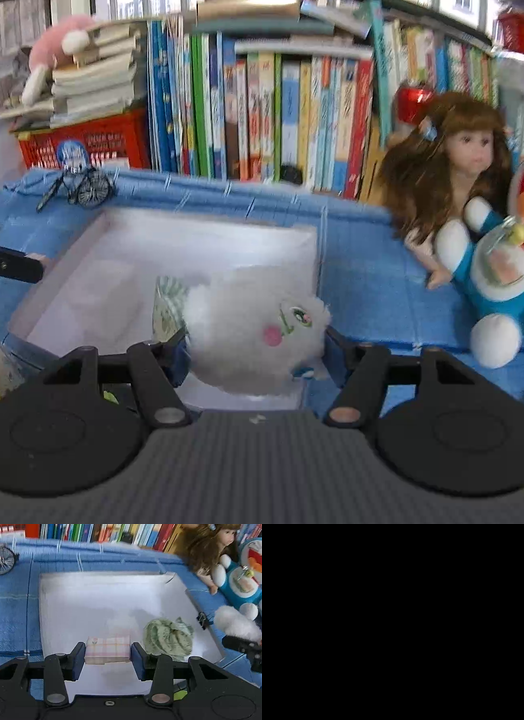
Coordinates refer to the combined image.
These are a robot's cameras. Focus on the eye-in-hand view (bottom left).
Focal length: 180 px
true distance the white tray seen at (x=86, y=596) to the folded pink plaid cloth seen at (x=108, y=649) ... 19.9 centimetres
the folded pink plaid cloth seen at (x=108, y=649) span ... 3.4 centimetres
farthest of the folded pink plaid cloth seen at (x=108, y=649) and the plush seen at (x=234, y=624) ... The plush
